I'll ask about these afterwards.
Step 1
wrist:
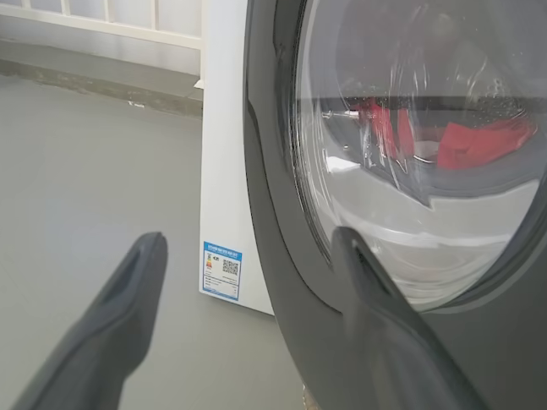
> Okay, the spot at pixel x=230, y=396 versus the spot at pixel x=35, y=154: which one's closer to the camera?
The spot at pixel x=230, y=396, by the look of it.
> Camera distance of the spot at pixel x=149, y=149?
The camera is 111.6 cm from the spot at pixel x=149, y=149.
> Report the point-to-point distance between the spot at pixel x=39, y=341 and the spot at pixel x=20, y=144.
67.2 cm or so.
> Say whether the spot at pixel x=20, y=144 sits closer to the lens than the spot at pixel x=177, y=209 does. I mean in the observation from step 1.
No
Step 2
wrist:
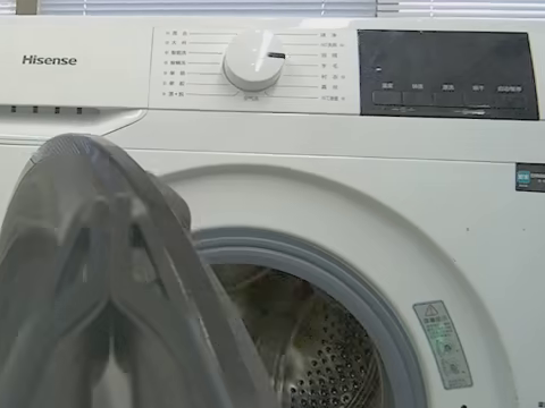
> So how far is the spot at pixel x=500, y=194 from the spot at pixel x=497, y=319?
The distance is about 10.2 cm.
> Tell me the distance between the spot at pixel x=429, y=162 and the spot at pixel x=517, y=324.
Roughly 14.7 cm.
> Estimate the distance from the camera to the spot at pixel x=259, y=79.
Approximately 49.4 cm.
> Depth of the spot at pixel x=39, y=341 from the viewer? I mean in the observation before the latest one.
That's 60.8 cm.
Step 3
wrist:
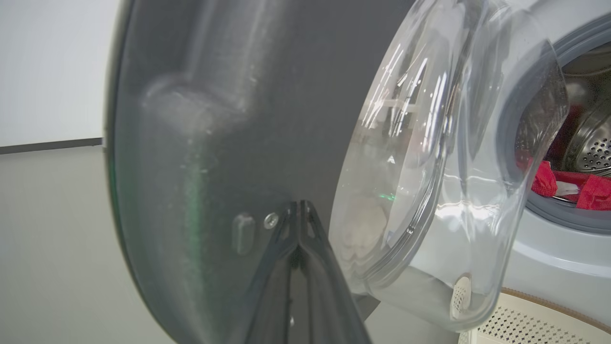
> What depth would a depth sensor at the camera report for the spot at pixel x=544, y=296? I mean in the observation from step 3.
It's roughly 42.1 cm from the lens.
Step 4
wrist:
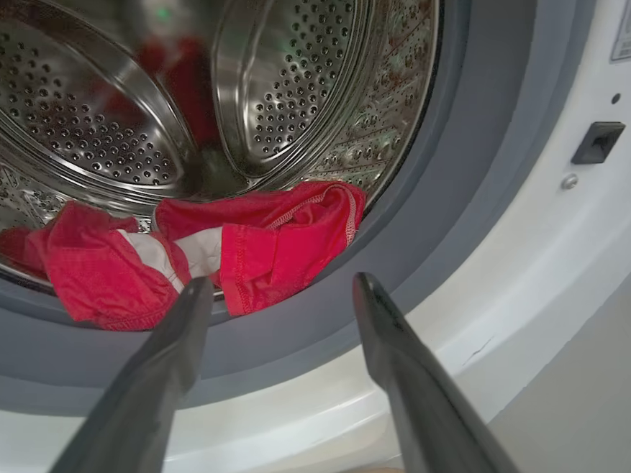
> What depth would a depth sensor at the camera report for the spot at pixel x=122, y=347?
I'd estimate 20.9 cm.
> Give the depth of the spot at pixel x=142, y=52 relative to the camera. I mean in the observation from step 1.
About 130.3 cm.
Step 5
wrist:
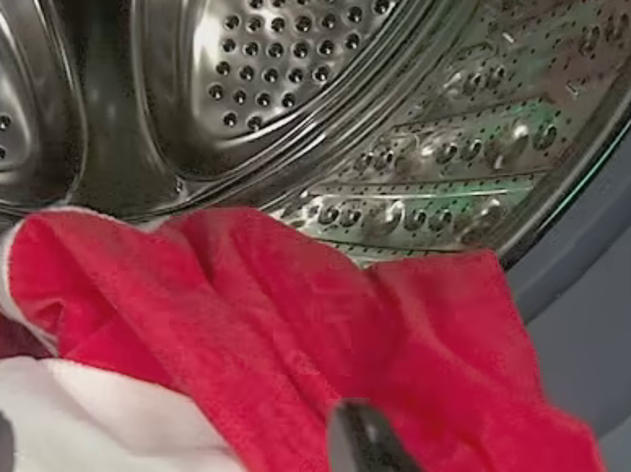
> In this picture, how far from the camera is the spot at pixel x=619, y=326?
It's 19.5 cm away.
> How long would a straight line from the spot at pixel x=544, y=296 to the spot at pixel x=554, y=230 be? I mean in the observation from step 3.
Around 14.8 cm, point to point.
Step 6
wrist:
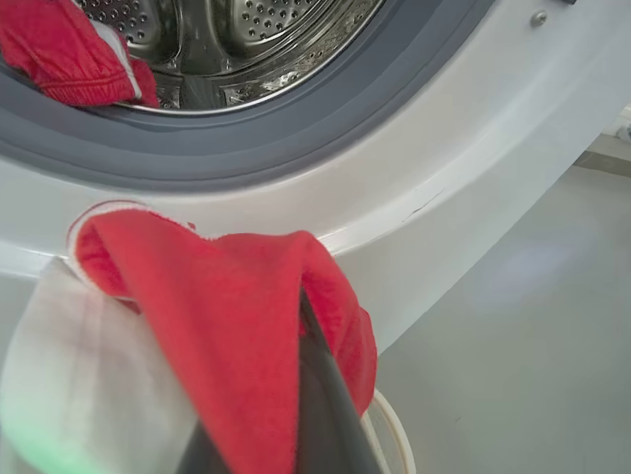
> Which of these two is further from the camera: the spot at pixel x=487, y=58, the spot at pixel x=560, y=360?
The farther one is the spot at pixel x=560, y=360.
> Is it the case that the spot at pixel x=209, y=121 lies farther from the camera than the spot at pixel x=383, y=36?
Yes
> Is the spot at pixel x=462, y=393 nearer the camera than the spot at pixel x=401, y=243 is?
No
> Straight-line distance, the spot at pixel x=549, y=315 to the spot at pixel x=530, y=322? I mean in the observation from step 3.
The distance is about 4.0 cm.
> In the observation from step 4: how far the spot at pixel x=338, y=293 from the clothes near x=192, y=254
approx 11.4 cm
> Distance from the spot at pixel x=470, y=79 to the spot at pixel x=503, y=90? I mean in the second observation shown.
Estimated: 2.7 cm.
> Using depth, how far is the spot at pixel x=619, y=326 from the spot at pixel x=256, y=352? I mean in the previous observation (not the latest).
Looks like 8.5 cm.
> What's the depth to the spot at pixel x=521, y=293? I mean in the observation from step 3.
Depth: 42.7 cm.
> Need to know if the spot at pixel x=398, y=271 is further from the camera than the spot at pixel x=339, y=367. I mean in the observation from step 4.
No
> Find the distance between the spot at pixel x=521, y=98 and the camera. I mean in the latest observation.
Maybe 21.4 cm.
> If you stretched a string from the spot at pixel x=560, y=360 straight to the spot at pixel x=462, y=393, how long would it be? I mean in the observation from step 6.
About 24.8 cm, straight-line.
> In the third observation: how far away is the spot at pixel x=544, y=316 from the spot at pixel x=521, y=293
approx 6.0 cm
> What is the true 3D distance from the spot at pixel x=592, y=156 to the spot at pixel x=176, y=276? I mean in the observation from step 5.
Estimated: 11.5 cm.
